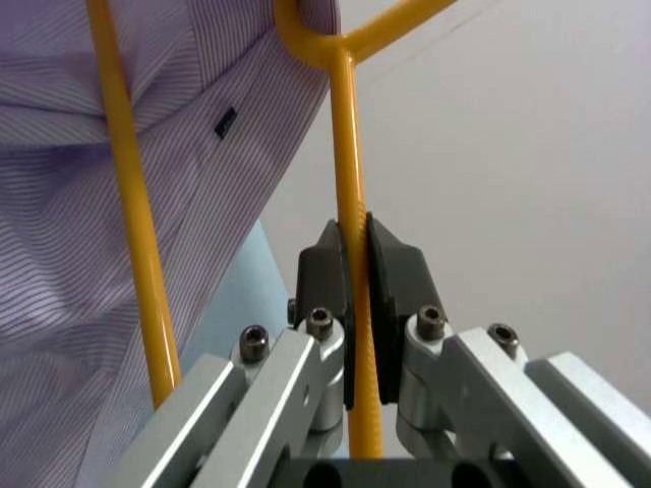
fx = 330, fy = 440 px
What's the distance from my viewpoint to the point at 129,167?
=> The depth is 15.8 cm.
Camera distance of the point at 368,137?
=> Looks like 60.2 cm.
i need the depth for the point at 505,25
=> Close to 59.4 cm.
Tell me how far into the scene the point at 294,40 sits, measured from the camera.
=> The depth is 15.3 cm.
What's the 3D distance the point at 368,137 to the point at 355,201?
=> 48.5 cm
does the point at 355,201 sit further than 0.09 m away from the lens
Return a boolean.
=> True
